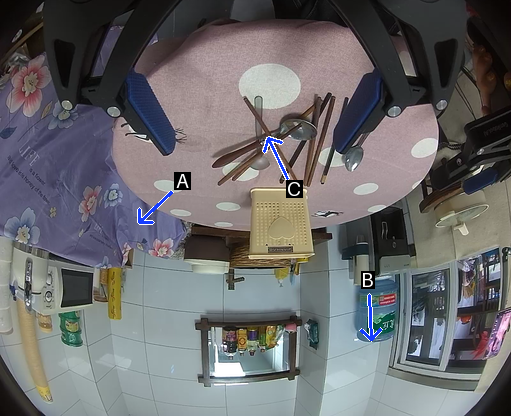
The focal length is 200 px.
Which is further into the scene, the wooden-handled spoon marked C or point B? Point B
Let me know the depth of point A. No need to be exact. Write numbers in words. Eight hundred thirty-one millimetres
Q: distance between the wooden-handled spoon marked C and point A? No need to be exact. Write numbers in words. Eight hundred twenty millimetres
